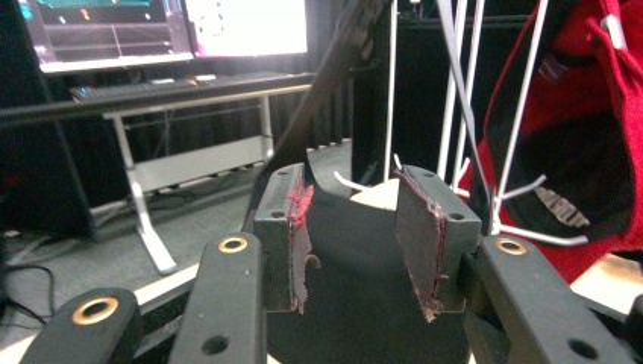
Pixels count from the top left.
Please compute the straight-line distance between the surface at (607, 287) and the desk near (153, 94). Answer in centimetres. As the crow flies, the surface at (607, 287) to the desk near (153, 94) is 117.7 centimetres.
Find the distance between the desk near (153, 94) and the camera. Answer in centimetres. In this image, the depth of the desk near (153, 94) is roughly 102.8 centimetres.
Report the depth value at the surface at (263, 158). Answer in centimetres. The surface at (263, 158) lies at roughly 202.2 centimetres from the camera.
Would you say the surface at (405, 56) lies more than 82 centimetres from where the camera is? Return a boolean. True
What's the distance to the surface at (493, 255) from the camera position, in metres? The estimated depth of the surface at (493, 255) from the camera is 0.068 metres.
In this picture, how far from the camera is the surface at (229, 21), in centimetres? Looking through the camera, the surface at (229, 21) is about 160.1 centimetres away.
